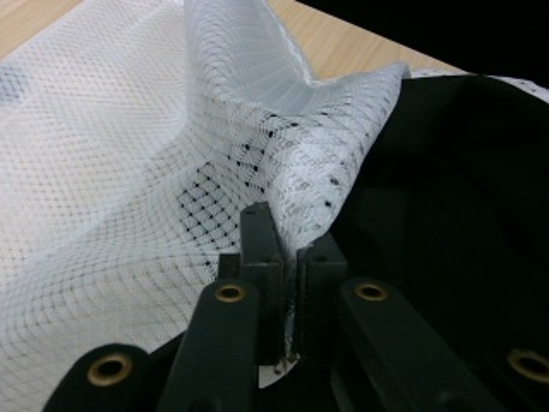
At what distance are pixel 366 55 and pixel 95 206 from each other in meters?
0.267

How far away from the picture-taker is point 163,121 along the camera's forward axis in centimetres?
28.8

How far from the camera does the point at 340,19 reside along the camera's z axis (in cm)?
36.3

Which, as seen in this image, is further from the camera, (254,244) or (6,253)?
(6,253)

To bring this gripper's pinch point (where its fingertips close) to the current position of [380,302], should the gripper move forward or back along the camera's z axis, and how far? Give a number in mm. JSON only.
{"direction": "back", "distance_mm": 45}

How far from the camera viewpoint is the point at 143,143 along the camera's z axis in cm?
27.8

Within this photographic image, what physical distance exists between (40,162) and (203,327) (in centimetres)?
26.3

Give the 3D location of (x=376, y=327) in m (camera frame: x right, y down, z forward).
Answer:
(0.016, 0.020, 0.062)

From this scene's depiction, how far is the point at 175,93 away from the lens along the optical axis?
0.985ft

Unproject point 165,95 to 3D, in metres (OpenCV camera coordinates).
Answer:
(-0.090, -0.091, 0.299)

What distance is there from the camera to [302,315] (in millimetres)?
80

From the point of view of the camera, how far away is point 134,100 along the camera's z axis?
0.296 m

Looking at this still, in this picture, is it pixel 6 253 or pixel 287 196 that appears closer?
pixel 287 196

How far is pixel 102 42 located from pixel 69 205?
158 millimetres

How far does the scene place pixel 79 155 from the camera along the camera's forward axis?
0.880ft

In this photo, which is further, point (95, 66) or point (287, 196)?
point (95, 66)

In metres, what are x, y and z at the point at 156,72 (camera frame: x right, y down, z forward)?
(-0.099, -0.112, 0.307)

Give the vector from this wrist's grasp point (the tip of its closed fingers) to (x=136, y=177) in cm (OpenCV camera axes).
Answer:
(-10.2, -2.8, 15.0)

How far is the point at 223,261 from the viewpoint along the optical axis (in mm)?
87

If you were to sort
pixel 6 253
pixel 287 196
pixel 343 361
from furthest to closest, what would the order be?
pixel 6 253
pixel 287 196
pixel 343 361

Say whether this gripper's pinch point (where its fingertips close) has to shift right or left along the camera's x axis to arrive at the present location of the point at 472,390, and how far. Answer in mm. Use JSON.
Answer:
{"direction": "right", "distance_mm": 24}

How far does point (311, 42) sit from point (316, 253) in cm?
31.2

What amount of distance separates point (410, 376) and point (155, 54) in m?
0.330

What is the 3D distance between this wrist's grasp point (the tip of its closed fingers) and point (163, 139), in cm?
19.3

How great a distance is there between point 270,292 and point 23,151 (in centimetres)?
27.1

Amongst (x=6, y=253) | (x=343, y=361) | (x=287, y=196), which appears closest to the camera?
(x=343, y=361)

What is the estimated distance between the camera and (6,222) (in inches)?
9.56
